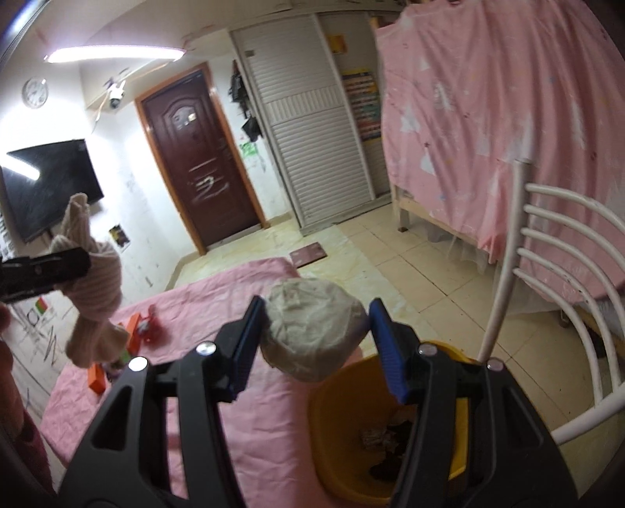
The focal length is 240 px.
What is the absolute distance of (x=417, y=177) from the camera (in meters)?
1.329

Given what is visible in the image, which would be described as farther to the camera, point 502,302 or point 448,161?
point 448,161

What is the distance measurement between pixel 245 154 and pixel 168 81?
1.289m

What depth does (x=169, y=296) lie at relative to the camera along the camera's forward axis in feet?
1.256

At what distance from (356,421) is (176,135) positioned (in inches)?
112.66

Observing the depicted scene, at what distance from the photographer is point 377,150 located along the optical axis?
209.9 centimetres

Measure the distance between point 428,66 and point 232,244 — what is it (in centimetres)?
248.1

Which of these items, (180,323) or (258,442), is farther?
(180,323)

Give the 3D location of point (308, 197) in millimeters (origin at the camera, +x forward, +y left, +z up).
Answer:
(2091, 72, 428)

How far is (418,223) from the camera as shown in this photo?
1.725 m

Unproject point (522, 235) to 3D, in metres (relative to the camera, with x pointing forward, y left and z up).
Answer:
(0.273, -0.321, 0.016)

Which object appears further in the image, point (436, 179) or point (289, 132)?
point (289, 132)

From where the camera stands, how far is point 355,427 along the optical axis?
350 mm

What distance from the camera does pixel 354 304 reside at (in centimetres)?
10.5

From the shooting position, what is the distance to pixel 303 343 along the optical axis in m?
0.090

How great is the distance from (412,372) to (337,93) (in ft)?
7.122

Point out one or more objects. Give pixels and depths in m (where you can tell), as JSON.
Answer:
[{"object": "yellow plastic bin", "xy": [332, 410], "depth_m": 0.288}, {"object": "white metal chair", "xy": [547, 274]}]

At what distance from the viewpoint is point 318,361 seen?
0.088m
